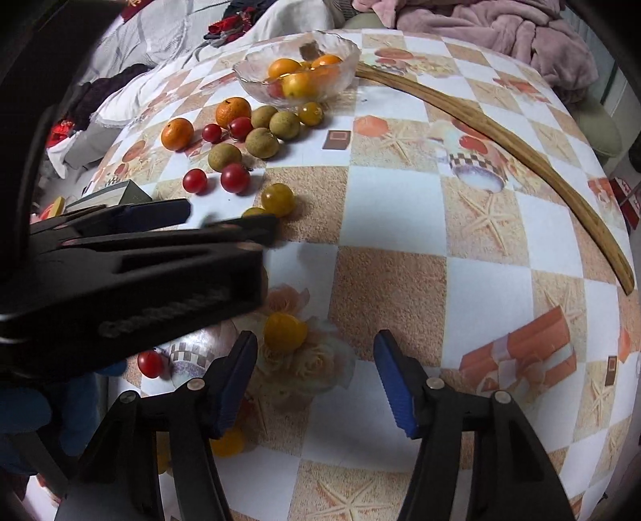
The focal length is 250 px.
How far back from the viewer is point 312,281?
0.143 metres

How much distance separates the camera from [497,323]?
0.113 metres

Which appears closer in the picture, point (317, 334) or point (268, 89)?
point (317, 334)

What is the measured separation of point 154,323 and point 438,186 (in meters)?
0.173

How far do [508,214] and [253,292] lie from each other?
17.2 centimetres

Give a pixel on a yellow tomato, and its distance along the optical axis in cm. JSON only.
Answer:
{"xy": [285, 331], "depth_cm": 12.1}

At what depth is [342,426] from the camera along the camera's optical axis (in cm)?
11.3

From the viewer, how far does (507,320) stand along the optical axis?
0.111m

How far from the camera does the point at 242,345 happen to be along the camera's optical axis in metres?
0.100

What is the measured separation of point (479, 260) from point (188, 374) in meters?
0.199

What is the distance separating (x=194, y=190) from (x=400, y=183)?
15.9 centimetres

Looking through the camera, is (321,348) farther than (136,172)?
No

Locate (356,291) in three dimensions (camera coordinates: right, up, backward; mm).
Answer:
(23, -10, -136)

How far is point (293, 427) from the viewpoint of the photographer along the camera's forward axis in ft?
0.385

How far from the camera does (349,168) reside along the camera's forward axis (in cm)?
16.4

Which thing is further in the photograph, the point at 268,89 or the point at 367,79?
the point at 367,79

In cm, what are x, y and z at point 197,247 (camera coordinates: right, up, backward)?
(-3.4, 0.8, -6.5)

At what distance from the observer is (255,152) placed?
0.559ft
